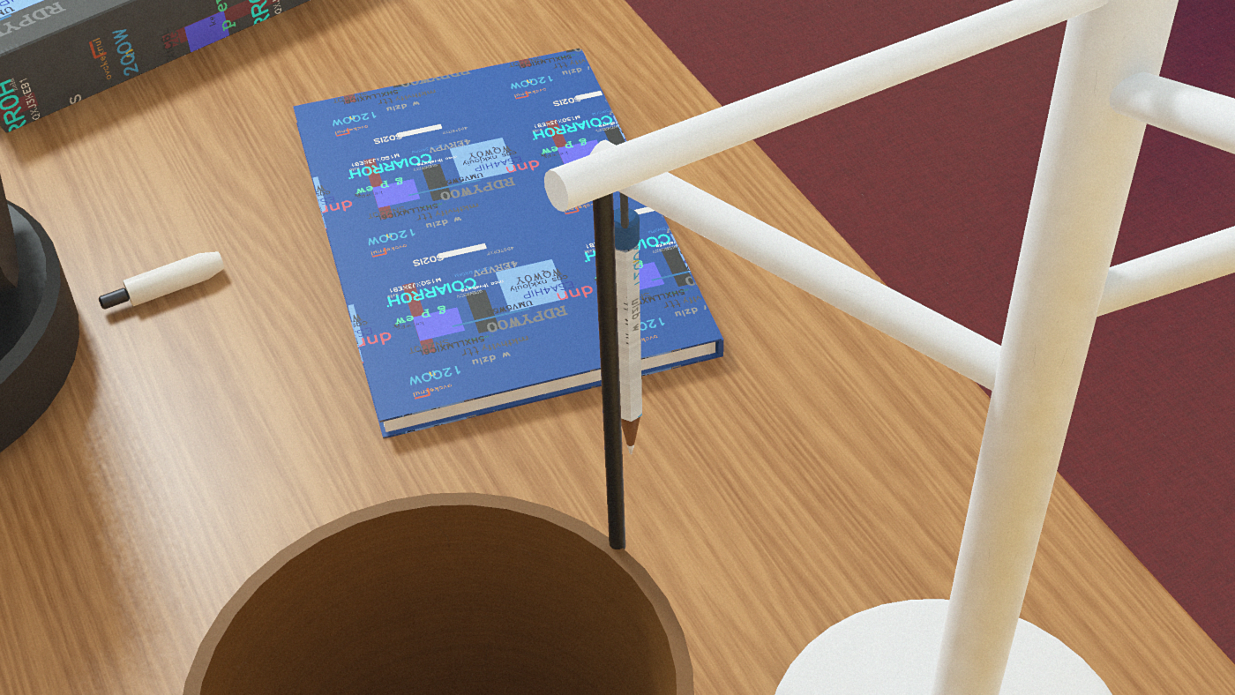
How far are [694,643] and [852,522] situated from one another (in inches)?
2.86

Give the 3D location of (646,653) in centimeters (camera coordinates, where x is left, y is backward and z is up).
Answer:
(-0.5, -31.0, -5.7)

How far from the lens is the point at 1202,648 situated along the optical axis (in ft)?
1.736

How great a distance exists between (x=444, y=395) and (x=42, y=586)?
149 millimetres

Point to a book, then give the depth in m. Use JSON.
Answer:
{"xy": [482, 242], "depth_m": 0.654}

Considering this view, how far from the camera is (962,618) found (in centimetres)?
43.4

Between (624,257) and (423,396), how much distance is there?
0.177 m

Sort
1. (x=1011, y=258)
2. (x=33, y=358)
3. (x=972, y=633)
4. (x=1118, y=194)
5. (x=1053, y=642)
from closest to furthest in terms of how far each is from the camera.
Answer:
1. (x=1118, y=194)
2. (x=972, y=633)
3. (x=1053, y=642)
4. (x=33, y=358)
5. (x=1011, y=258)

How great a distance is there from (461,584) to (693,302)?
1.012 ft

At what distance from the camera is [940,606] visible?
1.725 feet

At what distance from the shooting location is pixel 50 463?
59.4 cm

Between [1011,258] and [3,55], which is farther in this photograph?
[1011,258]

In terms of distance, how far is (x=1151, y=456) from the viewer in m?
1.793

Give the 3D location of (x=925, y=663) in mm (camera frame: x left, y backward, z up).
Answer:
(-94, -512, -97)

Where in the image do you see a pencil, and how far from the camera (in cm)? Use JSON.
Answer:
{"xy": [629, 323], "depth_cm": 46.0}

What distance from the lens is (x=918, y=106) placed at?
2.215 metres

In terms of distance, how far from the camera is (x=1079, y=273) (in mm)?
340

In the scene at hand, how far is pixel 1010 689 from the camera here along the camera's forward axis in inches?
19.87

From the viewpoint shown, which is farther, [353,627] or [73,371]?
[73,371]
